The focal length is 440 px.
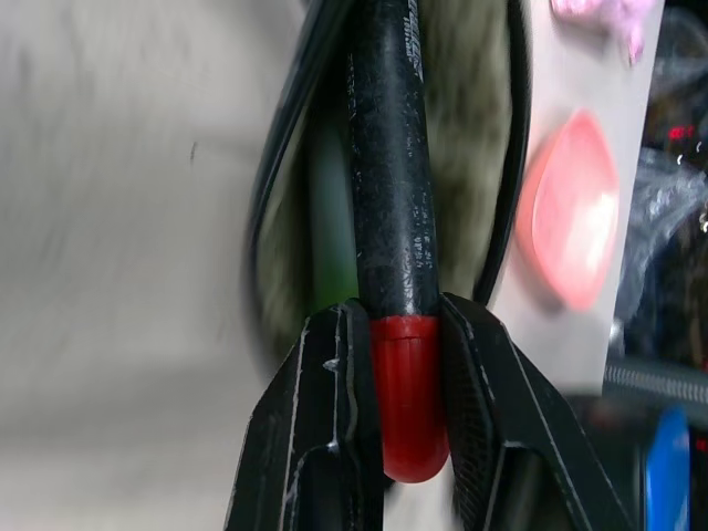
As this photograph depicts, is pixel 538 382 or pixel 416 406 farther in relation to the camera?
pixel 416 406

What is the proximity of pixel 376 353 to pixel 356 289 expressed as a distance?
0.029 meters

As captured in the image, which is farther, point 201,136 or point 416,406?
point 201,136

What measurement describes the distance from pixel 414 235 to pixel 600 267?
38.2 centimetres

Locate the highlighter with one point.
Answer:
[326,221]

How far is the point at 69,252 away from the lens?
0.158 m

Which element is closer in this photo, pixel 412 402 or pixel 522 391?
pixel 522 391

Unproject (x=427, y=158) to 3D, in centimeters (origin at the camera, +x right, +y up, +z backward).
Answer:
(1.9, 2.6, -10.6)

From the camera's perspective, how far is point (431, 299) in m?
0.095

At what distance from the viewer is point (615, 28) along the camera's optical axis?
1.225ft

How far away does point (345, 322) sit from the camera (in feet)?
0.275

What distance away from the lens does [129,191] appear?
17.2 cm

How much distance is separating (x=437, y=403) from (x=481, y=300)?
0.144ft

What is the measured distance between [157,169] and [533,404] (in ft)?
0.547

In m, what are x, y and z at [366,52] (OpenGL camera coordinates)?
(0.004, 0.050, -0.103)

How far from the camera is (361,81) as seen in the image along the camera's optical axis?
10.4cm

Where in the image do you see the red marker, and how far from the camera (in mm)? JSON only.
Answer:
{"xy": [393, 199], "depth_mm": 99}

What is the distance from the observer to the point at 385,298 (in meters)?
0.094

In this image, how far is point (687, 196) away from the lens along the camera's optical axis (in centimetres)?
85.5
